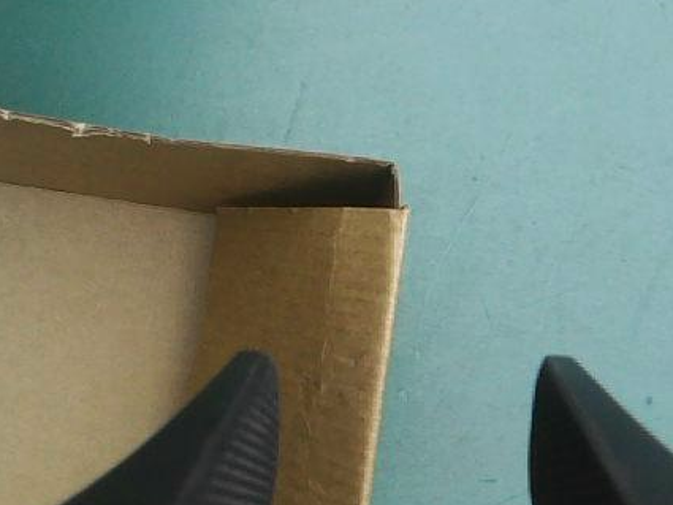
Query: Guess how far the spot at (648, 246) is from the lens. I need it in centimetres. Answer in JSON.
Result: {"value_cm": 32.4}
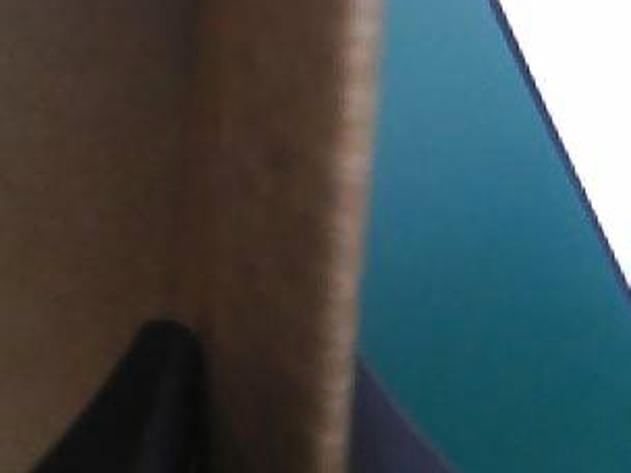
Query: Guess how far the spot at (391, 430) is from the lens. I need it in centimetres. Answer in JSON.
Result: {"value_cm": 9.6}
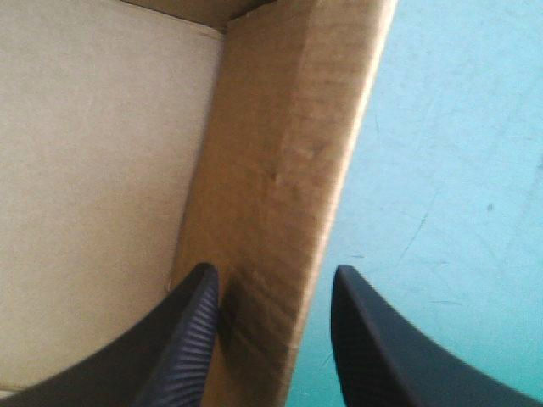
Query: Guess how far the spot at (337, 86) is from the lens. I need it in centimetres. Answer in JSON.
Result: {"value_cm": 9.0}
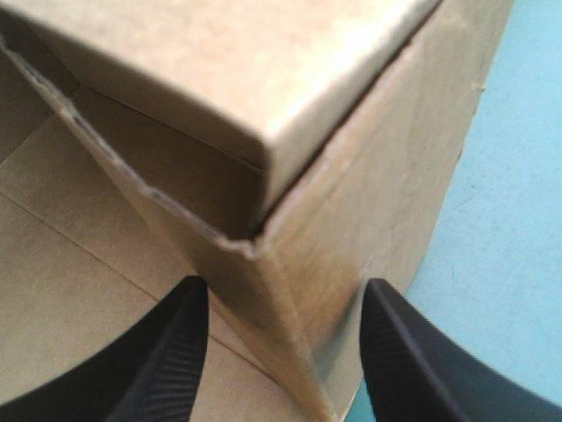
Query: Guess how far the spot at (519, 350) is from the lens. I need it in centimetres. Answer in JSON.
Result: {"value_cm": 22.1}
